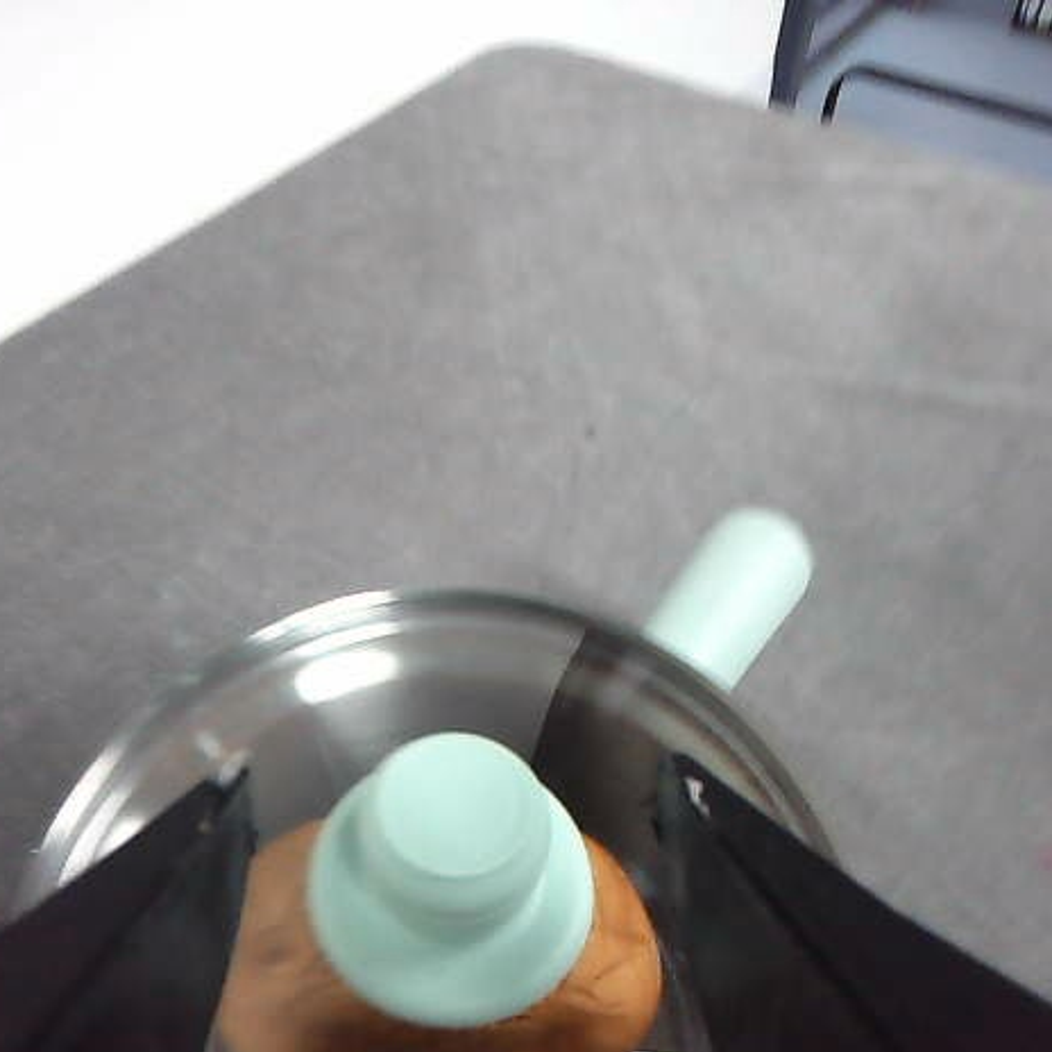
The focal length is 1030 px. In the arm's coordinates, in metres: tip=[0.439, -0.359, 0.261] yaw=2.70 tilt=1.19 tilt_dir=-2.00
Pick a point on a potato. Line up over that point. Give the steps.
Potato: pixel (608, 982)
Spot straight below the gripper: (483, 1030)
Offset right in the image ≈ 0.024 m
Offset up in the image ≈ 0.016 m
Image right, in the arm's axes = (cos(yaw), sin(yaw)) = (cos(2.70), sin(2.70)) = (-0.904, 0.427)
Image up, in the arm's axes = (-sin(yaw), cos(yaw)) = (-0.427, -0.904)
Move = offset right × image right + offset up × image up = 0.024 × (-0.904, 0.427) + 0.016 × (-0.427, -0.904) = (-0.029, -0.004) m
Goal = tip + move = (0.439, -0.359) + (-0.029, -0.004) = (0.410, -0.363) m
Length of the move = √((-0.029)² + (-0.004)²) = 0.029 m
Already lined up (within 0.02 m)? 0.029 ≥ 0.02, so no
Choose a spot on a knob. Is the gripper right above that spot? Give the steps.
Knob: pixel (454, 874)
Spot straight below the gripper: (483, 1030)
Offset right in the image ≈ -0.003 m
Offset up in the image ≈ 0.014 m
Image right, in the arm's axes = (cos(yaw), sin(yaw)) = (cos(2.70), sin(2.70)) = (-0.904, 0.427)
Image up, in the arm's axes = (-sin(yaw), cos(yaw)) = (-0.427, -0.904)
Move = offset right × image right + offset up × image up = -0.003 × (-0.904, 0.427) + 0.014 × (-0.427, -0.904) = (-0.003, -0.014) m
Goal = tip + move = (0.439, -0.359) + (-0.003, -0.014) = (0.436, -0.373) m
Length of the move = √((-0.003)² + (-0.014)²) = 0.014 m
Lined up (within 0.02 m)? 0.014 < 0.02, so yes
